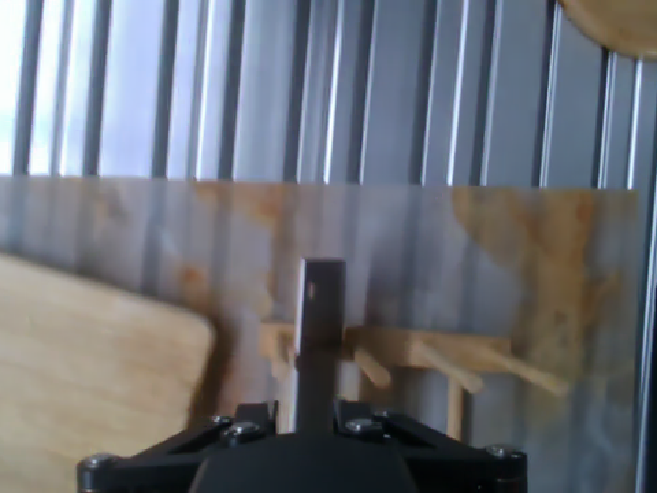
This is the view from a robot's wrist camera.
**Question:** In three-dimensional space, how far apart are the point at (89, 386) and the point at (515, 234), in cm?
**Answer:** approximately 27.5 cm

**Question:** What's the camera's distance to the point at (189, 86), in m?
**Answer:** approximately 0.376 m

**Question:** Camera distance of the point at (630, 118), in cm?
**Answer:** approximately 41.0 cm

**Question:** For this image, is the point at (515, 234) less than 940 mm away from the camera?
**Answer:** yep

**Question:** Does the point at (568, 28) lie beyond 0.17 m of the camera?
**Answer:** yep

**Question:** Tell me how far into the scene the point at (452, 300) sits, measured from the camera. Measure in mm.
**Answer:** approximately 396 mm

